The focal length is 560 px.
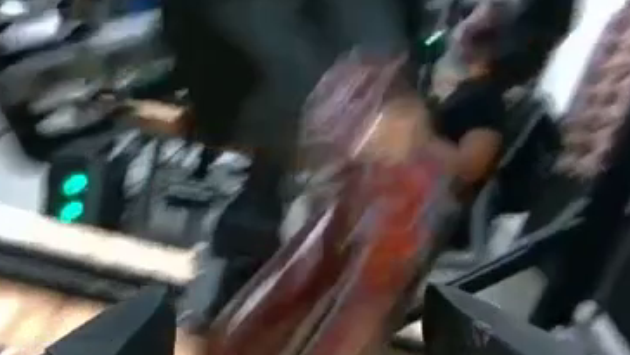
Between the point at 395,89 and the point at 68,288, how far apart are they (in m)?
0.640

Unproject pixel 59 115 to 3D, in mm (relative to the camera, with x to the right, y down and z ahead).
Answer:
(-79, -20, 168)

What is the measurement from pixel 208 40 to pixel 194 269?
65.7 centimetres

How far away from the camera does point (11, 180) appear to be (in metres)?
2.959

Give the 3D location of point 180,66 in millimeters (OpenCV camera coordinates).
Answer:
(-37, -30, 151)

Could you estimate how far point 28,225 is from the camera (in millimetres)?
762

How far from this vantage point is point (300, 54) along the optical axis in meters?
0.138

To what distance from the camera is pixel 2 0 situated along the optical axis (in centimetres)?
14.6

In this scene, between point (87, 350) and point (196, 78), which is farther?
point (196, 78)

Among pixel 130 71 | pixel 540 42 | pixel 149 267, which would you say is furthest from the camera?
pixel 149 267

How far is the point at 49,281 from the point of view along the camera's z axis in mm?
644

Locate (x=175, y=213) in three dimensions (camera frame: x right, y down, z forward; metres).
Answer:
(-0.692, 0.180, 2.714)

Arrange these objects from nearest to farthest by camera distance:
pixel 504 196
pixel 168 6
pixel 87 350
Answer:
pixel 87 350, pixel 168 6, pixel 504 196

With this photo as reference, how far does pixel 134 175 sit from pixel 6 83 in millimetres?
2624

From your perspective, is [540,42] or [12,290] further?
[12,290]

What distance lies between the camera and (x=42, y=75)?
15.6 cm

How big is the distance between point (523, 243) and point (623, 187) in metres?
0.112

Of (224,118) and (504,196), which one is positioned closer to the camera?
(224,118)

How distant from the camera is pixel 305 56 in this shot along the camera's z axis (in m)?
0.138

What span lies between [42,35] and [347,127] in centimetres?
10.3

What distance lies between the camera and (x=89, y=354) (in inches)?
2.74

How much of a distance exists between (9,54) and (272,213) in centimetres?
46.8

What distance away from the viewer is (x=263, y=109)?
145 millimetres
